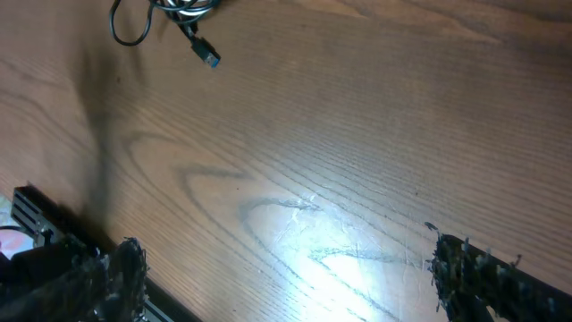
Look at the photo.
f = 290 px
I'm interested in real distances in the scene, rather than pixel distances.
Quick check: how far is the point at (148, 213) from the point at (289, 73)?
=> ~26.6 cm
Which is further off, the point at (130, 294) or the point at (260, 271)?
=> The point at (260, 271)
Estimate how far the point at (260, 271) lies from the point at (38, 190) in the physical scene.
=> ~46.6 cm
Which is closer to the camera if you compare the point at (289, 73) and the point at (38, 190)?
=> The point at (289, 73)
I need to know: is the point at (124, 157) over 20 cm from the camera? (yes/no)
=> Yes
Estimate the camera's range to the point at (148, 213).
=> ~39.1 cm
Distance between the point at (130, 294) and the point at (477, 94) please
=> ~25.6 cm
